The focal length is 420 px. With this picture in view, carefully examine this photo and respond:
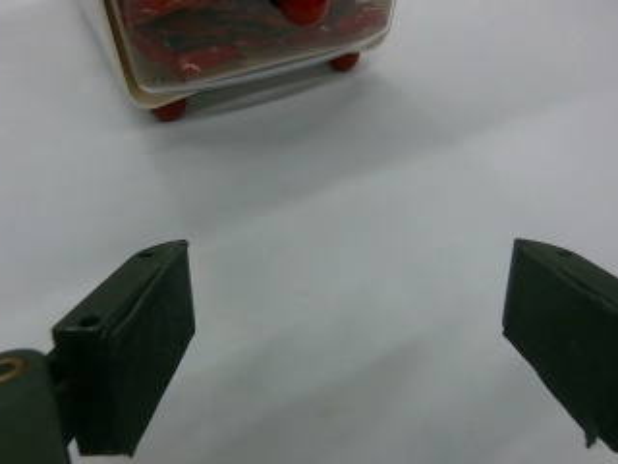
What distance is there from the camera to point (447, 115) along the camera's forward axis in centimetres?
20.2

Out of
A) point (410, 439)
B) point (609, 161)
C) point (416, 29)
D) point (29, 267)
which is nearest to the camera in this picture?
point (410, 439)

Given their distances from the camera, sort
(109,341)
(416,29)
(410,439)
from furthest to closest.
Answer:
(416,29) > (410,439) > (109,341)

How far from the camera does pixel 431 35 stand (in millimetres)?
250

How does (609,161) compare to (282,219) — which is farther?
(609,161)

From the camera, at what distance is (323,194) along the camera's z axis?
0.165 m

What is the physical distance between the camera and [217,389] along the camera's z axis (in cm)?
11.8

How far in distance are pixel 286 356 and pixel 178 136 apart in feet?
0.356

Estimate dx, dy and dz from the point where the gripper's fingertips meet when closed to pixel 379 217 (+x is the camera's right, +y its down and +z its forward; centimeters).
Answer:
(1.5, -1.3, 4.7)

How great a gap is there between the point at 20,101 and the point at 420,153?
0.592 ft

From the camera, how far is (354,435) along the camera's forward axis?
0.368ft

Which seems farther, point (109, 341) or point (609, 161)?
point (609, 161)

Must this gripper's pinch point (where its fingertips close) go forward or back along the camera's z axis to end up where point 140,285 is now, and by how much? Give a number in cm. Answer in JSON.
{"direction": "back", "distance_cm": 3.8}

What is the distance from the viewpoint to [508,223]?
0.531 feet

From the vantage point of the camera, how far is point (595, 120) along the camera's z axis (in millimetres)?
207

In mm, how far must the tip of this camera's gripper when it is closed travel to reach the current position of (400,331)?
35

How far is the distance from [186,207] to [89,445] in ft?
0.332

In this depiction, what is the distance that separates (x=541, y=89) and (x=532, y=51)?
0.136 feet

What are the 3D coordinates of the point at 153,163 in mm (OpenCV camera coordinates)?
(-63, -28, 171)

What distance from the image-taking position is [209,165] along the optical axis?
0.562ft

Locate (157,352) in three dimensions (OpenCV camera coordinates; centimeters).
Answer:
(-2.8, 2.3, 7.8)

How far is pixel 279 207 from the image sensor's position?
160 millimetres

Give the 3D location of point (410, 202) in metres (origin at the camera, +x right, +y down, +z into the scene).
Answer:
(0.040, -0.012, 0.166)

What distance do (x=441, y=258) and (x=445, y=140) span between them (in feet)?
0.219

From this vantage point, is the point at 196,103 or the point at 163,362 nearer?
the point at 163,362

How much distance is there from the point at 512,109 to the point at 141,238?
7.24 inches

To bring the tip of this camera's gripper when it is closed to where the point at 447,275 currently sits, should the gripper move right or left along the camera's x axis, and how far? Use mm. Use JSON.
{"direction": "right", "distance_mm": 36}
